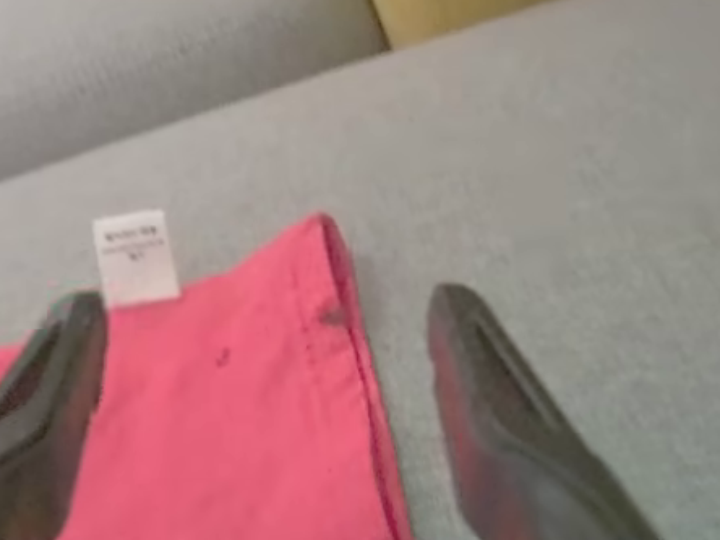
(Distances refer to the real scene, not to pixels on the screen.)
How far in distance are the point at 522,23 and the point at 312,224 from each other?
183mm

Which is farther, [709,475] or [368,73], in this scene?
[368,73]

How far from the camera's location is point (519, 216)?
277mm

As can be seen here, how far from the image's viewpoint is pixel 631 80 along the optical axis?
0.319 m

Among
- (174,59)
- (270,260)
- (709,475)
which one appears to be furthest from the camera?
(174,59)

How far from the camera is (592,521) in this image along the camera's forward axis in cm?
7.7

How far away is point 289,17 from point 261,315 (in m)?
0.323

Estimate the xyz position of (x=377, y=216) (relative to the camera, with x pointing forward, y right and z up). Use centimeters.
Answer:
(29.2, 0.6, 1.9)

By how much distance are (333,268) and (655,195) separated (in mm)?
107

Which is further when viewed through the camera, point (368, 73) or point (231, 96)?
point (231, 96)

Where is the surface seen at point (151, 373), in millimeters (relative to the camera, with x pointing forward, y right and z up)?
(255, -68, -34)

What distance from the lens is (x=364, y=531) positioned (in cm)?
20.3

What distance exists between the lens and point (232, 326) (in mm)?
260

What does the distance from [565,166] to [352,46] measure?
0.960 ft

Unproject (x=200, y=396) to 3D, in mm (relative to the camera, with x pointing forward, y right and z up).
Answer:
(247, -50, -40)

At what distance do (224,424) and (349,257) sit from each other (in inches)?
2.96

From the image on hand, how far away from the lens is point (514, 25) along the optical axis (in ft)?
1.263

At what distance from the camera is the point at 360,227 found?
0.946ft

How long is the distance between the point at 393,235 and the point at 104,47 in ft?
1.054

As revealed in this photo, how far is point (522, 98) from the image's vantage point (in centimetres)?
32.6

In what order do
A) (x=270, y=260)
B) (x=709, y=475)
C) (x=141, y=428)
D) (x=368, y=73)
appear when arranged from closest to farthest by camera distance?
(x=709, y=475)
(x=141, y=428)
(x=270, y=260)
(x=368, y=73)

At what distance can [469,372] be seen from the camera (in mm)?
97

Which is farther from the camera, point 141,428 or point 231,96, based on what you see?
point 231,96
